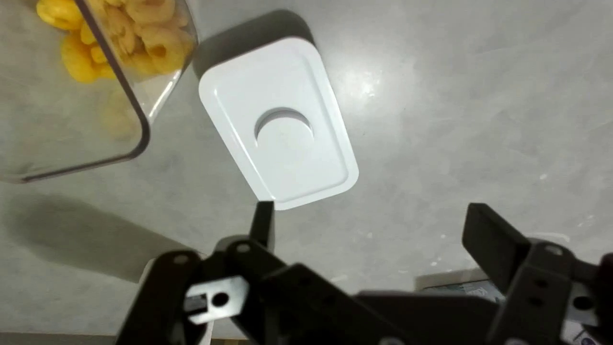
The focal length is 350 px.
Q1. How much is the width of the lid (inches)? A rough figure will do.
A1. 4 in.

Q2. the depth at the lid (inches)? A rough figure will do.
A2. 11 in.

